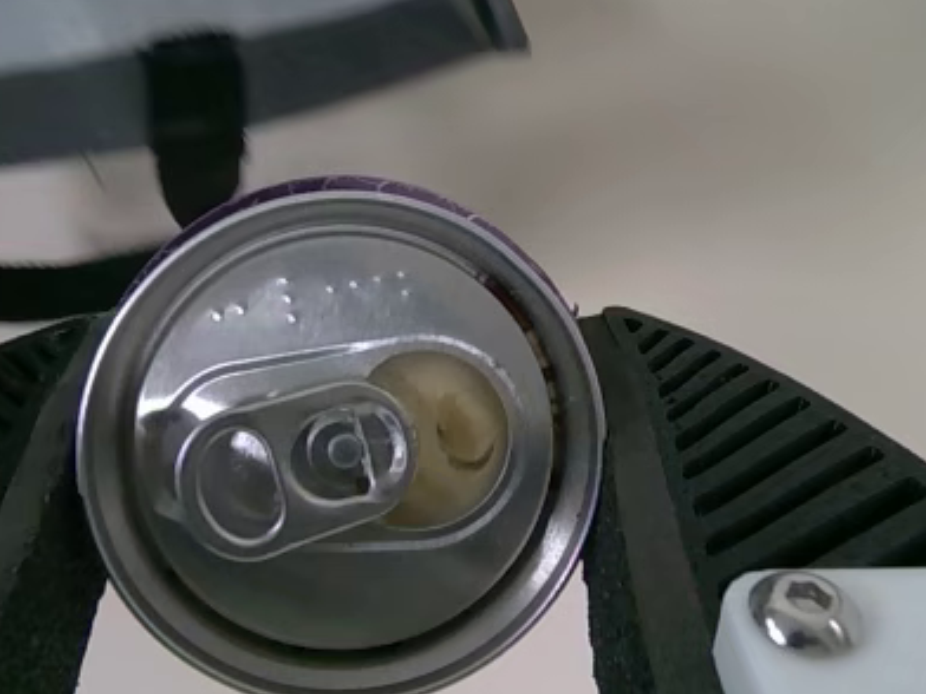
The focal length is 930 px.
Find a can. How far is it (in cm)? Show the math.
Pixel: (341, 407)
Opposite edges: (258, 195), (424, 692)
Span in the image = sqrt((424 - 258)^2 + (692 - 195)^2) = 524 px
Physical span ≈ 5.5 cm
Distance from the camera = focal length * physical span / span in the image = 930 * 5.5 / 524 = 9.8 cm
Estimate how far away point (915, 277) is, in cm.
35.7
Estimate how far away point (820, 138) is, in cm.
37.5
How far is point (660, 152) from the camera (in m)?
0.38
